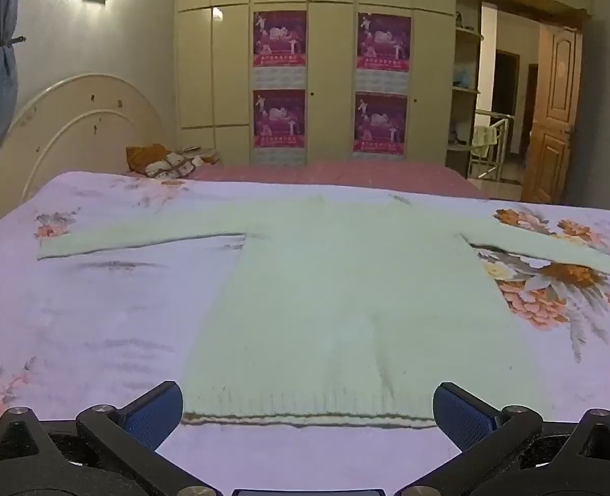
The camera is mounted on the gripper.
The depth at the point at <90, 224> is 25.8 in.
The additional distance from the camera to the point at <271, 63>, beyond the point at <280, 260>, is 79.3 in.
Looking at the point at <138, 199> and the point at <240, 283>, the one further back is the point at <138, 199>.
In this image, the depth of the point at <514, 164> is roughly 210.4 in.
From where the picture was taken, the point at <479, 271> is about 21.1 in away.
The Euclidean distance from the point at <240, 283> to the point at <90, 224> measures 14.9 in.
